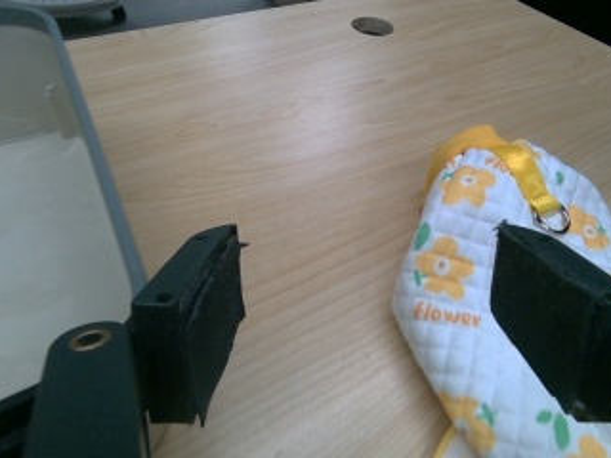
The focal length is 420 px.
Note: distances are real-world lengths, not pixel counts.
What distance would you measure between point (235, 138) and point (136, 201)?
9.0 centimetres

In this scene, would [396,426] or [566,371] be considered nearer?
[566,371]

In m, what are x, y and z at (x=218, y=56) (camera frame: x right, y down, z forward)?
(-0.083, -0.167, 0.404)

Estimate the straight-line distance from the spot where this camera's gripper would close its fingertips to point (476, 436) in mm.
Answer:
114

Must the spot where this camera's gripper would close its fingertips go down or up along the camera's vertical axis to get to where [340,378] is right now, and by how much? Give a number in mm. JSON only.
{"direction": "down", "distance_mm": 67}

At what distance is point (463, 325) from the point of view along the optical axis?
0.624 feet

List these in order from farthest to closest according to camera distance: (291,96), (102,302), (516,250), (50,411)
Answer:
(291,96) → (102,302) → (516,250) → (50,411)

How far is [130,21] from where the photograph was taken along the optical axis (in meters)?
1.65

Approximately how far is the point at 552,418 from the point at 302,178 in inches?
8.04

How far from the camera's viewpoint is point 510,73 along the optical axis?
16.44 inches

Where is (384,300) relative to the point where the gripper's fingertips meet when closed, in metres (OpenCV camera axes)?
(0.030, 0.033, 0.122)

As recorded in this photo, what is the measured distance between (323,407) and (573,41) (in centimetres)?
52.5

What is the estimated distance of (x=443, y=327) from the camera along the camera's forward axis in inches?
7.52

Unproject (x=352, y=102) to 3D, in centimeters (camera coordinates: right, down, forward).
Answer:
(4.2, -11.2, 36.5)

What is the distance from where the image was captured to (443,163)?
0.819 feet

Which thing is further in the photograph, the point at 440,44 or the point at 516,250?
the point at 440,44

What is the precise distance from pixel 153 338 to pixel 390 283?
0.19 m

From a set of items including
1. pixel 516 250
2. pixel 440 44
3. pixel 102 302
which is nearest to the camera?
pixel 516 250

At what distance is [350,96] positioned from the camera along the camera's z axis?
371mm

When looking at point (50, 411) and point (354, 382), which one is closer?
point (50, 411)

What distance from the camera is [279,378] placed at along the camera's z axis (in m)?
0.20

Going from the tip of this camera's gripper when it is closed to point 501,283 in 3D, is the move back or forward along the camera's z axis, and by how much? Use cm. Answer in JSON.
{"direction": "back", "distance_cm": 1.8}

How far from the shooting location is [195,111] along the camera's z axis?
0.34m

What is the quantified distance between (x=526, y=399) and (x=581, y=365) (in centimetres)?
11.9

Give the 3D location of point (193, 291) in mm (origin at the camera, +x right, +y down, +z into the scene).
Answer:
(-20, 11, 74)

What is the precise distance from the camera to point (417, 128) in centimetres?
34.5

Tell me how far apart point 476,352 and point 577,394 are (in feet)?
0.40
